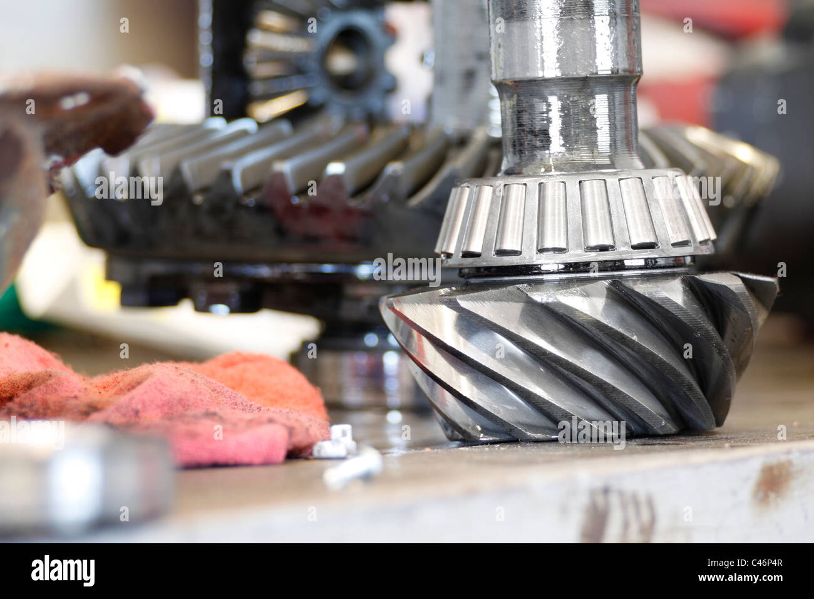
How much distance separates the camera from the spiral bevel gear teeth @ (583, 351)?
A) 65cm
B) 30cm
B
